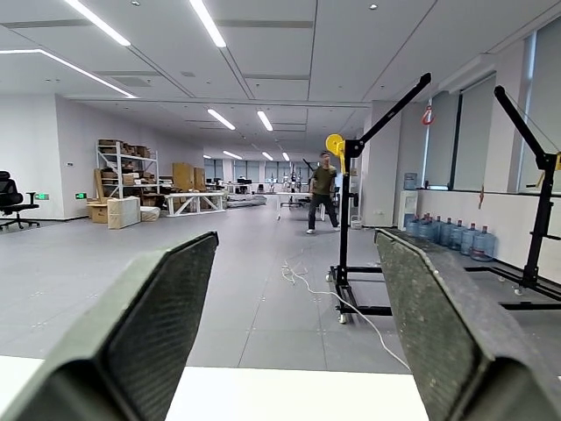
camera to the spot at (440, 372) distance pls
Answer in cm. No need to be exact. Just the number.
6

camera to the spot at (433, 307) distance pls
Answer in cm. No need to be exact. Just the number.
6

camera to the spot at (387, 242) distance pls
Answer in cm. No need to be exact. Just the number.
9

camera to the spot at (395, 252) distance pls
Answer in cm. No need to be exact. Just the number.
8

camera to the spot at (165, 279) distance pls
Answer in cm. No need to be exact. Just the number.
7

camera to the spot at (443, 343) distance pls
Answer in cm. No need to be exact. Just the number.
6

